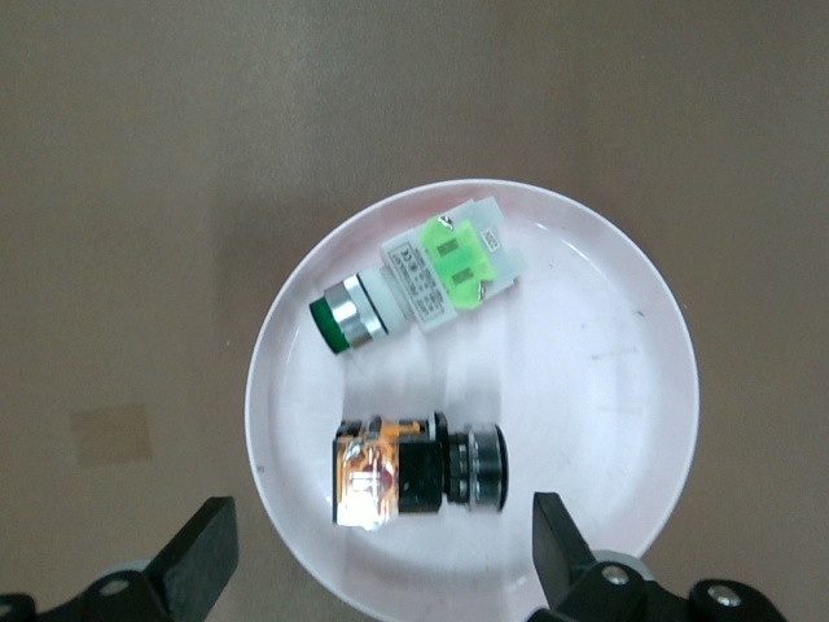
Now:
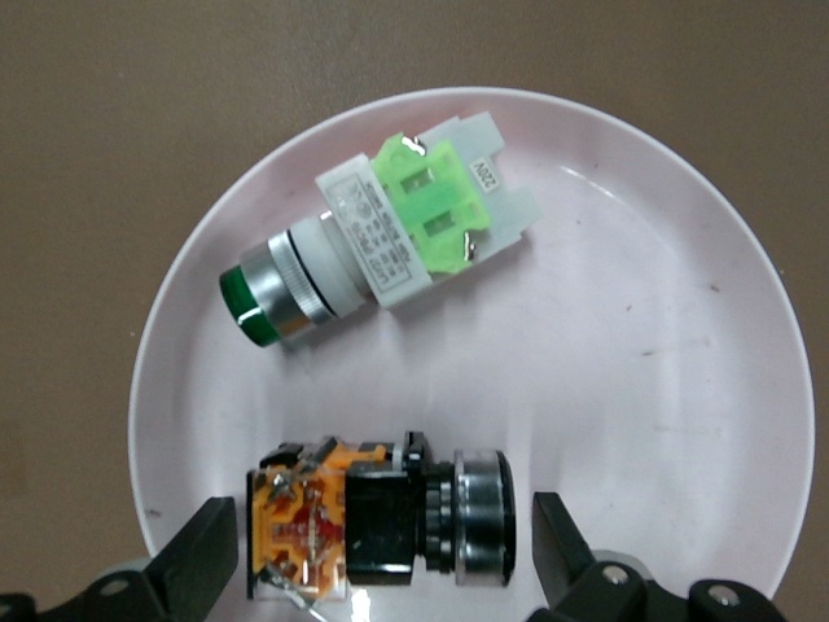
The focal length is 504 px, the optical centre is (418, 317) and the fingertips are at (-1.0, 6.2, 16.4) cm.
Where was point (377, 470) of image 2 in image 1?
[419, 438]
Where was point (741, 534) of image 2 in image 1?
[653, 478]
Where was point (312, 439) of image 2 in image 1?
[364, 417]
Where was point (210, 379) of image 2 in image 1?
[292, 374]
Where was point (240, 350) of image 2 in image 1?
[313, 354]
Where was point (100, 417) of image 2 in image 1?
[207, 402]
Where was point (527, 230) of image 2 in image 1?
[518, 276]
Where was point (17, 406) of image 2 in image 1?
[144, 394]
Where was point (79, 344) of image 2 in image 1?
[190, 349]
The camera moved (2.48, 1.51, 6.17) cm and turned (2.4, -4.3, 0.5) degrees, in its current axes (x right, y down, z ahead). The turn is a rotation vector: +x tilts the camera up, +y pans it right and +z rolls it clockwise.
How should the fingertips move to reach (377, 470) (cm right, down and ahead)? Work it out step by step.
Same point in image 1: (419, 438)
Lens distortion: small
Corrected for the turn = (419, 438) rotated by (-2.4, 4.3, -0.5) degrees = (458, 461)
Disparity in x = 458 - 377 = 81 px
Pixels from centre = 458 - 418 = 40 px
Depth = (focal length * move right - pixels from centre * move ahead) / disparity = (504 * 2.48 - 40 * 6.17) / 81 = (1249.92 - 246.8) / 81 = 1003.12 / 81 = 12.4 cm
Right of the camera = (x - centre x) * depth / focal length = (377 - 418) * 12.4 / 504 = -1.0 cm
Down from the camera = (y - centre y) * depth / focal length = (470 - 317) * 12.4 / 504 = 3.8 cm
Offset = (right, down, depth) - fingertips = (-1.0, 3.8, 12.4) - (-1.0, 6.2, 16.4) = (0.0, -2.4, -4.0) cm
Is that point where the fingertips would close? no
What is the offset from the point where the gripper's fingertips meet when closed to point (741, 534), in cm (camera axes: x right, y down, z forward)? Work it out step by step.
Same point in image 1: (653, 478)
Lens distortion: small
Corrected for the turn = (653, 478) rotated by (-2.4, 4.3, -0.5) degrees = (706, 506)
Disparity in x = 706 - 741 = -35 px
Pixels from centre = 706 - 418 = 288 px
Depth = (focal length * move right - pixels from centre * move ahead) / disparity = (504 * 2.48 - 288 * 6.17) / (-35) = (1249.92 - 1776.96) / (-35) = -527.04 / (-35) = 15.1 cm
Right of the camera ~ 9.8 cm
Down from the camera ~ 6.6 cm
Offset = (right, down, depth) - fingertips = (9.8, 6.6, 15.1) - (-1.0, 6.2, 16.4) = (10.8, 0.4, -1.3) cm
Is that point where the fingertips would close? no
